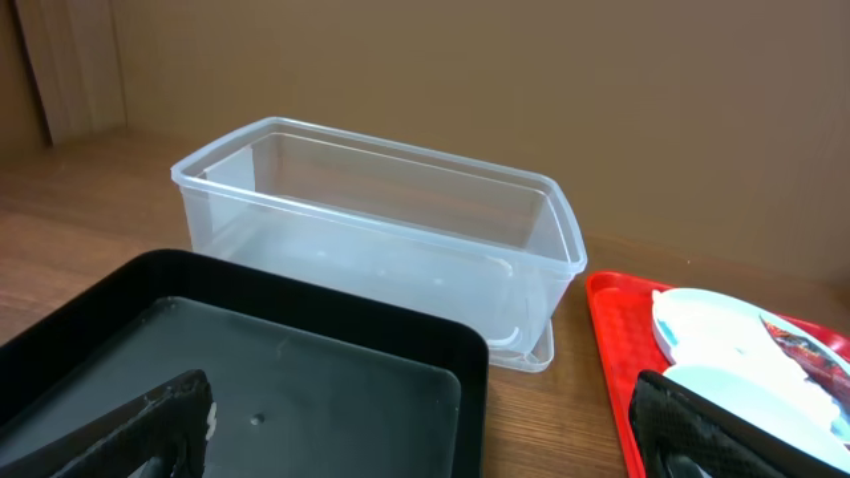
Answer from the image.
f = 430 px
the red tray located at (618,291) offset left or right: 0.21 m to the right
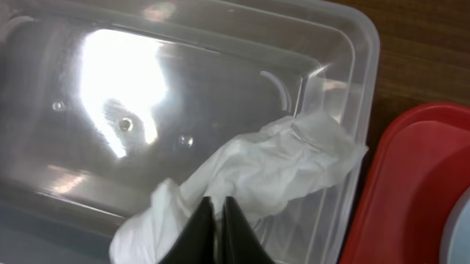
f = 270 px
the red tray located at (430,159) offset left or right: 0.17 m to the right
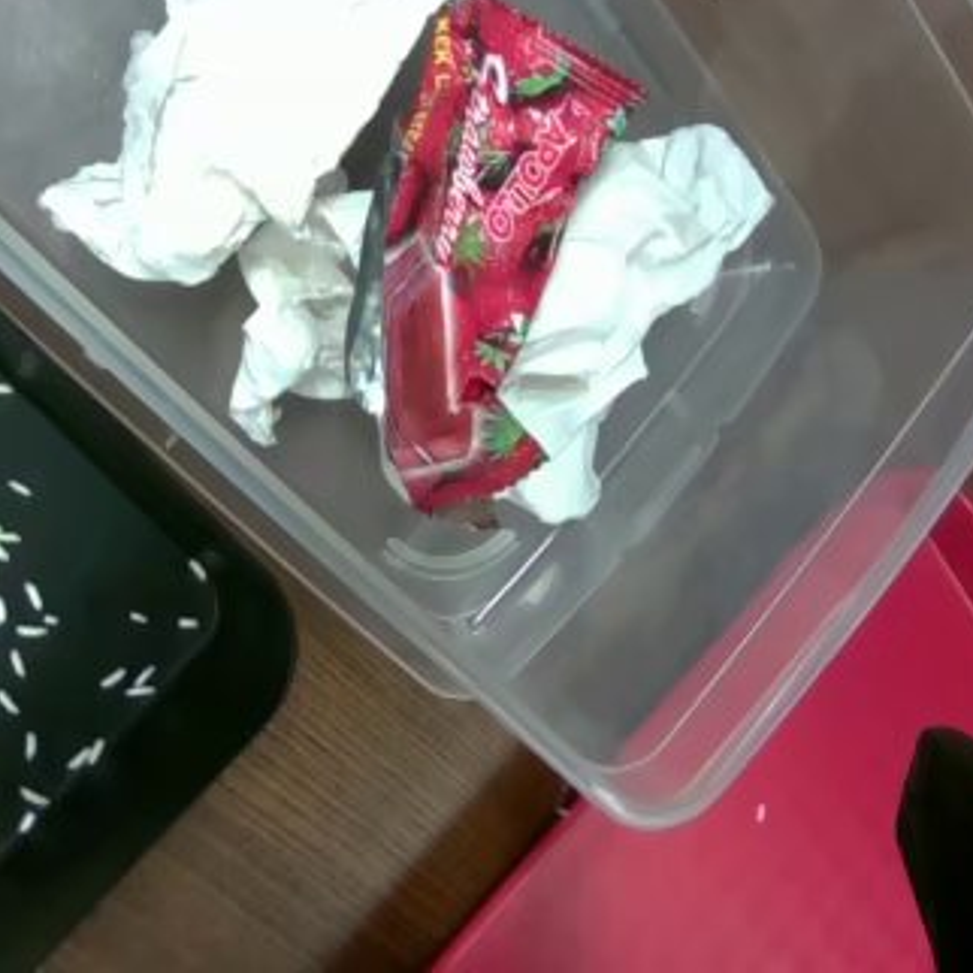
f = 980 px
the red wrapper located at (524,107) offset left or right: 0.02 m to the right
